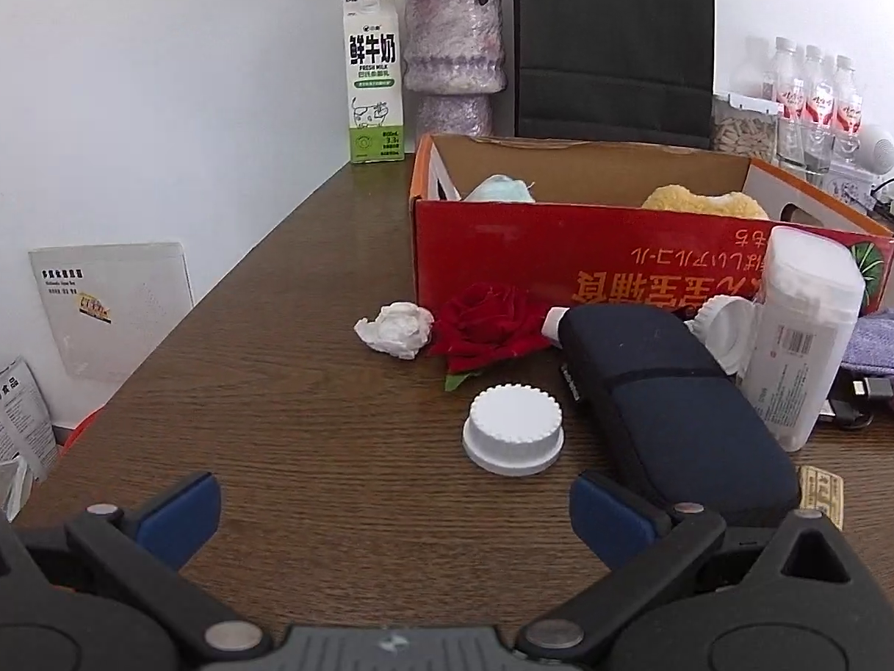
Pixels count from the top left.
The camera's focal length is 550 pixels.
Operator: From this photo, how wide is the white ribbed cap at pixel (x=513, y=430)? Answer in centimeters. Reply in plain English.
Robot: Edge to edge, the white ribbed cap at pixel (x=513, y=430) spans 3.9 centimeters.
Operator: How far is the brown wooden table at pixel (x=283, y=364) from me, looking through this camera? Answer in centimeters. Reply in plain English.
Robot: From the viewpoint of this photo, the brown wooden table at pixel (x=283, y=364) is 28.0 centimeters away.
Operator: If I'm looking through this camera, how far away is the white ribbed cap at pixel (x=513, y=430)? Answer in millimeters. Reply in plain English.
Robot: The white ribbed cap at pixel (x=513, y=430) lies at roughly 202 millimeters from the camera.
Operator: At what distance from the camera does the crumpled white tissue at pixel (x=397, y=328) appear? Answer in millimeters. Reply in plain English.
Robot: The z-distance from the camera to the crumpled white tissue at pixel (x=397, y=328) is 274 millimeters.
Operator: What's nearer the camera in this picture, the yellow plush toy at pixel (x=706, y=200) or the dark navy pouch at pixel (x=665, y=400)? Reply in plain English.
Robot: Weighing the yellow plush toy at pixel (x=706, y=200) against the dark navy pouch at pixel (x=665, y=400) for camera distance, the nearer is the dark navy pouch.
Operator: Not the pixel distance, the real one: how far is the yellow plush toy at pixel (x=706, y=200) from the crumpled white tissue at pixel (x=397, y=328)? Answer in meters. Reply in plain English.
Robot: The real-world distance between the yellow plush toy at pixel (x=706, y=200) and the crumpled white tissue at pixel (x=397, y=328) is approximately 0.250 meters.
